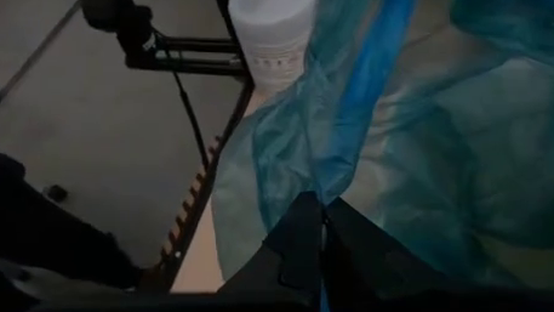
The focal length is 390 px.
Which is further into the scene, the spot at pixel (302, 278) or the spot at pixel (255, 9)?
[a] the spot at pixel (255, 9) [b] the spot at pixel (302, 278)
[a] the spot at pixel (255, 9)
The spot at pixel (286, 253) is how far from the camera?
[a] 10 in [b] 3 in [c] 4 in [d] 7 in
[b] 3 in
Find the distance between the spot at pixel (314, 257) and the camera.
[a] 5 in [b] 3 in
[b] 3 in
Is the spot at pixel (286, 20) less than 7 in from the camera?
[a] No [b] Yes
[a] No
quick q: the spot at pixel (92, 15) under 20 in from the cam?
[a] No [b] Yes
[a] No
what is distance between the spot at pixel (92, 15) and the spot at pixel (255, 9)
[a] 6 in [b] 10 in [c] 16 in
[c] 16 in
